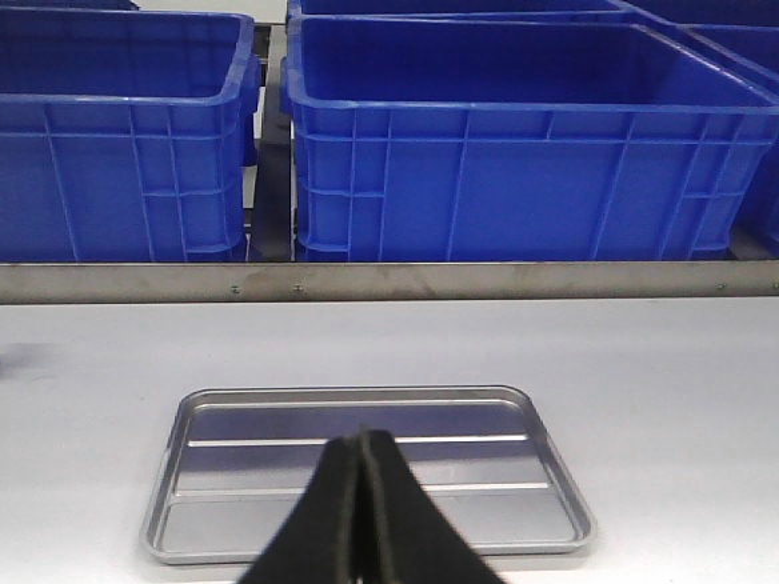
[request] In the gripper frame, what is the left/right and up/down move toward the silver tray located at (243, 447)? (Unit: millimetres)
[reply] It's 70 millimetres to the left and 156 millimetres down in the gripper's frame.
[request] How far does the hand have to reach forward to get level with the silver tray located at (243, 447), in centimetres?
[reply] Roughly 25.4 centimetres ahead of the tips.
